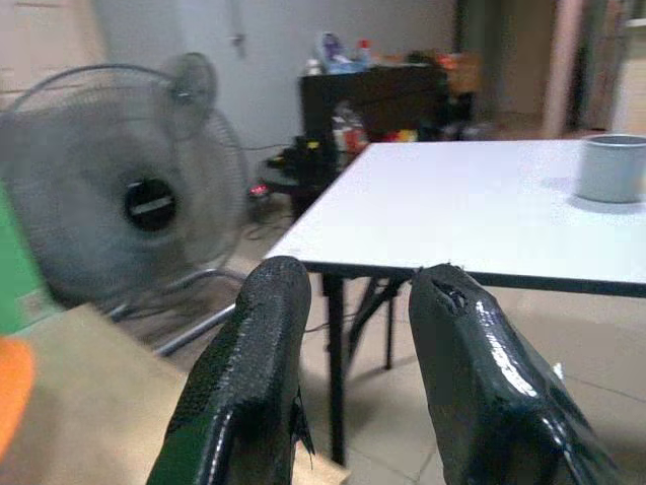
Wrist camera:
The camera sees the spot at <596, 223> at a depth of 48.6 centimeters.
Looking through the camera, the spot at <185, 260> is about 79.3 centimeters away.
The standing fan seen at <140, 203> and the spot at <185, 260> are 15.4 centimeters apart.
The z-distance from the camera to the standing fan seen at <140, 203> is 67.9 centimeters.
Measured from the camera, the spot at <207, 207> is 78.5 centimeters away.
distance from the spot at <115, 406> to the spot at <596, 223> is roughly 52.6 centimeters
Measured from the camera, the spot at <115, 406> is 28.7 centimeters away.
